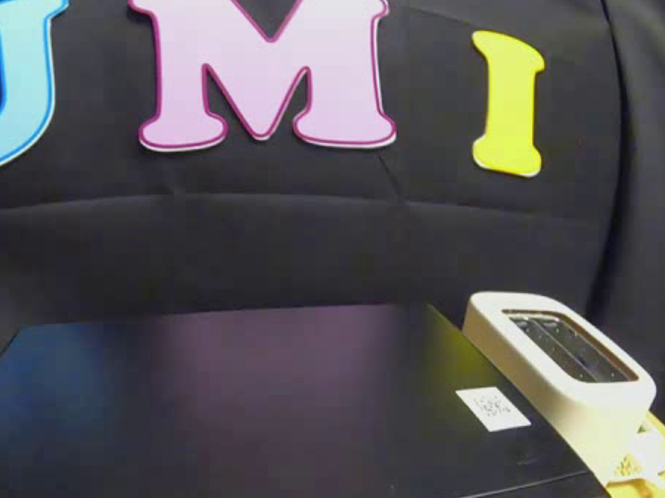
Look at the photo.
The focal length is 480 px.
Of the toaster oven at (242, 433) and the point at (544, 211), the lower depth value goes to the toaster oven at (242, 433).
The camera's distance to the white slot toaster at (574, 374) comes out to 34.7 centimetres.
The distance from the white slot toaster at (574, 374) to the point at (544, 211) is 55.0 centimetres.
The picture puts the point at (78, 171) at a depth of 56.5 centimetres.
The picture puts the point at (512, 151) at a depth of 77.0 centimetres.
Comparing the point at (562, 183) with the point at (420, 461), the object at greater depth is the point at (562, 183).
